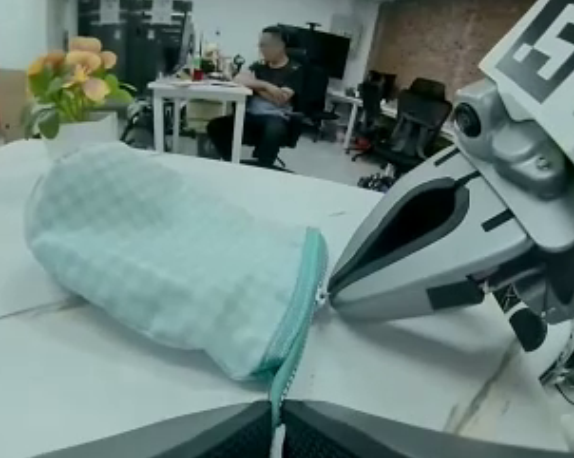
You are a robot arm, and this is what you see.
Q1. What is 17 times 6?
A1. 17 times 6 is 102.

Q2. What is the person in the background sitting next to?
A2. The person is sitting next to a white desk.

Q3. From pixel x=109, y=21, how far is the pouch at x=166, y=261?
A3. 527.5 cm

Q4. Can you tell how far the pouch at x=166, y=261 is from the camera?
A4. 14.2 cm

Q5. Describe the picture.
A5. A robot gripper pinches the zip of a pale teal pouch on a white table, with a potted plant nearby and a person seated in an office behind.

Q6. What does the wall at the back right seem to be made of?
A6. It seems to be made of brick.

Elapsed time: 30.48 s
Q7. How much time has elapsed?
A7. 30.48 s have elapsed.

